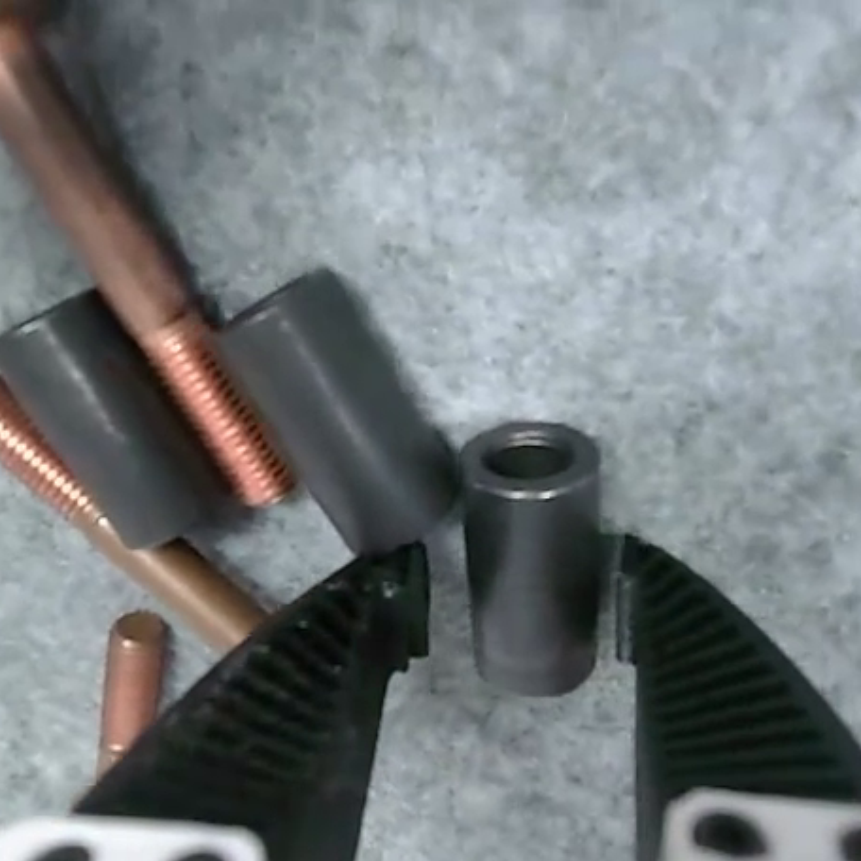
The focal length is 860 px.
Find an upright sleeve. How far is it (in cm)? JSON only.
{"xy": [531, 520], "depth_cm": 11.1}
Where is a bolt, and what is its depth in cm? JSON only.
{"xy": [65, 159], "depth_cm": 10.3}
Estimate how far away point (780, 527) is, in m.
0.119
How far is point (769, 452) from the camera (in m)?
0.114
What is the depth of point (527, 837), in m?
0.159
